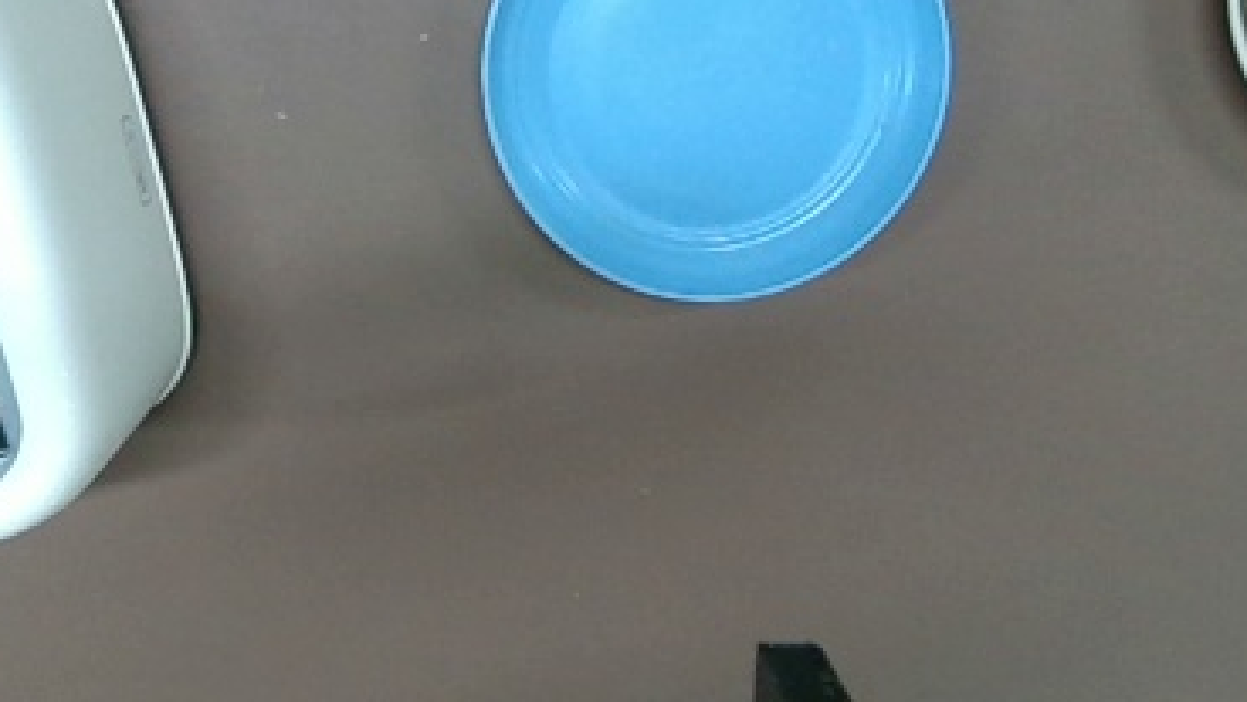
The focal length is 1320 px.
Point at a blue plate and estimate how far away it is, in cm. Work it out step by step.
Position in the image: (716, 66)
Opposite edges: (482, 69), (950, 69)
Span in pixels = 950 - 482 = 468 px
Actual span ≈ 20.0 cm
Distance = focal length × actual span / span in pixels = 1320 × 20.0 / 468 = 56.4 cm
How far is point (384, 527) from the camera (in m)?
0.620
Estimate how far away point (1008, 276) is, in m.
0.594
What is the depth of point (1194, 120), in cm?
58.1
